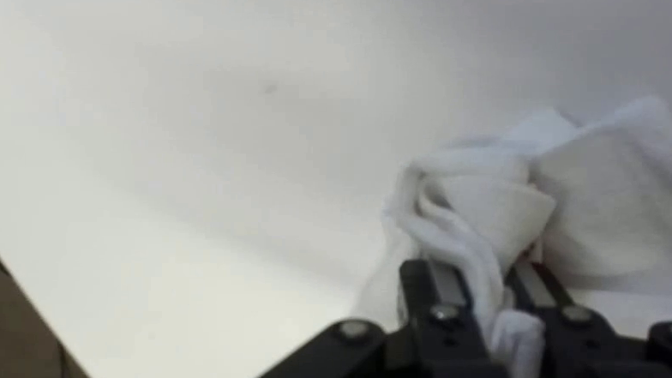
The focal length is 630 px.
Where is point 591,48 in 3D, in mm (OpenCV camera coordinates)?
(64, -35, 158)

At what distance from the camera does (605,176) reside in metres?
0.161

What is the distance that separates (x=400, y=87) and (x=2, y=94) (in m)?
0.135

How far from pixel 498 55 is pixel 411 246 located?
0.181 ft

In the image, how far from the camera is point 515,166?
0.527ft

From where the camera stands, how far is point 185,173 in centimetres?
20.2

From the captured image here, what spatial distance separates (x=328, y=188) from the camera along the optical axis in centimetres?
18.9

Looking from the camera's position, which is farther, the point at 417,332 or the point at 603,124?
the point at 603,124

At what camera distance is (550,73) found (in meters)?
0.162

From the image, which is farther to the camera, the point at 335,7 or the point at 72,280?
the point at 72,280

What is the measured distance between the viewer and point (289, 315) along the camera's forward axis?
0.204 m

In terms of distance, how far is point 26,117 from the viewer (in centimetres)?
21.4

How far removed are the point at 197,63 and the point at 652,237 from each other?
13.7cm

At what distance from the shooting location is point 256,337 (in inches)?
8.29

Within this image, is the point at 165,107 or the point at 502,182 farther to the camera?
the point at 165,107

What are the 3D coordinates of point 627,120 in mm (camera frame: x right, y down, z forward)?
(73, -17, 157)

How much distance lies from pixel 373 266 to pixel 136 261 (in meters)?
0.084

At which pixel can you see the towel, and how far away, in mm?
(645,207), 160 mm

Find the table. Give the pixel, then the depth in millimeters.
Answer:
(147, 104), 199 millimeters
